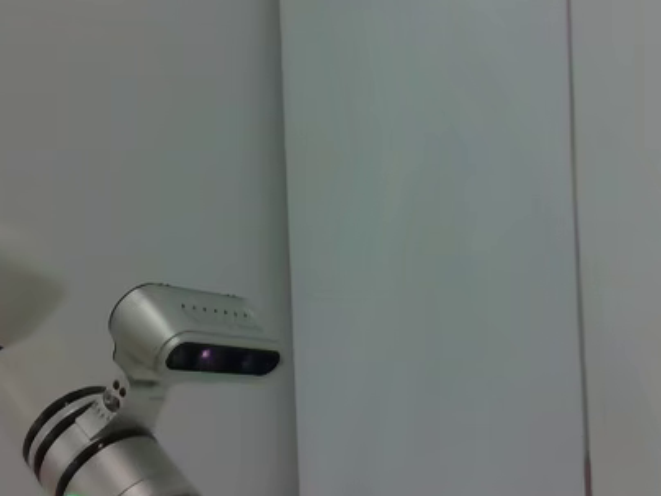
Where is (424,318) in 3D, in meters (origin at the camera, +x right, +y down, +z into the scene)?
(0.076, 0.057, 0.798)

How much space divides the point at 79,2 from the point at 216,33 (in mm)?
135

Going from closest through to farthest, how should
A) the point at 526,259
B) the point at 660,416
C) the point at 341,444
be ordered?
the point at 660,416 → the point at 526,259 → the point at 341,444

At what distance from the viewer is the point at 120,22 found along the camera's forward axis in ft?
3.067

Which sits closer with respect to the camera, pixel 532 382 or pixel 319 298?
pixel 532 382

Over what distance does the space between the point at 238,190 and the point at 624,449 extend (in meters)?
0.490

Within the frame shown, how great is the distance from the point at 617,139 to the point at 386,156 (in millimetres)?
255

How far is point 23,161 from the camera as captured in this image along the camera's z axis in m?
0.890

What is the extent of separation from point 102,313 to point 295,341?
0.632 feet

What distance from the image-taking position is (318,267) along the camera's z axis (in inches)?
37.15

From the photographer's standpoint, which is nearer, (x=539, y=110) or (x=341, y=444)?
(x=539, y=110)

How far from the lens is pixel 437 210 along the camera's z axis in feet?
2.549

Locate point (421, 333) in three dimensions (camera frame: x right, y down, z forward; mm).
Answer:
(74, 69, 803)

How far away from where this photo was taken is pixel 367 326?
870 mm

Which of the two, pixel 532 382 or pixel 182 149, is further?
pixel 182 149

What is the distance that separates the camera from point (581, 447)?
656 mm

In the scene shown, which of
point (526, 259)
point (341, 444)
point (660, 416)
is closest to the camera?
point (660, 416)

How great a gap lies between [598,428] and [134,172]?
1.639 ft

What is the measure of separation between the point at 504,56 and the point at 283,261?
378mm

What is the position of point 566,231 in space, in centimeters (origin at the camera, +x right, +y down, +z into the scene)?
(15.7, -1.1, 65.8)

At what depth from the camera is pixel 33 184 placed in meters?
0.893

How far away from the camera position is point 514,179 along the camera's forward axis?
698mm

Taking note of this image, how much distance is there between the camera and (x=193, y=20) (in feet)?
3.180
